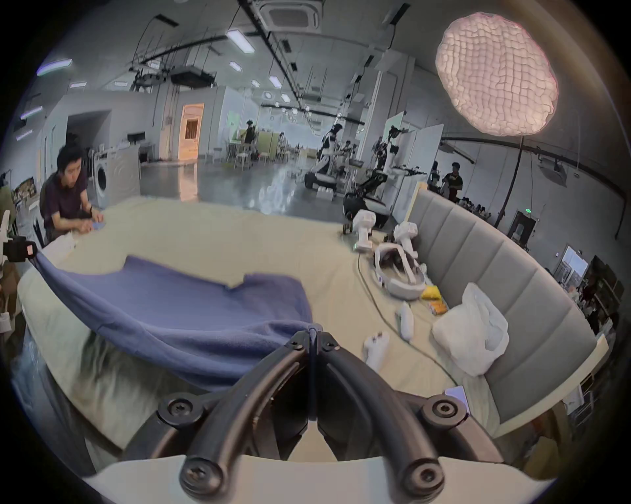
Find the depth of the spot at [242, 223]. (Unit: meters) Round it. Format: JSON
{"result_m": 0.86}
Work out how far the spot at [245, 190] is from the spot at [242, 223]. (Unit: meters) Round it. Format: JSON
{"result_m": 2.64}
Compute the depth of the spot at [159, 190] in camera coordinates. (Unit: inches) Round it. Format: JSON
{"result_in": 99}
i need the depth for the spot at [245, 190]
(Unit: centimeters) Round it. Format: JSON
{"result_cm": 312}
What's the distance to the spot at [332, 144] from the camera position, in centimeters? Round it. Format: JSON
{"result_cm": 344}
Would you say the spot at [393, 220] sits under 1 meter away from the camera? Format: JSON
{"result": false}
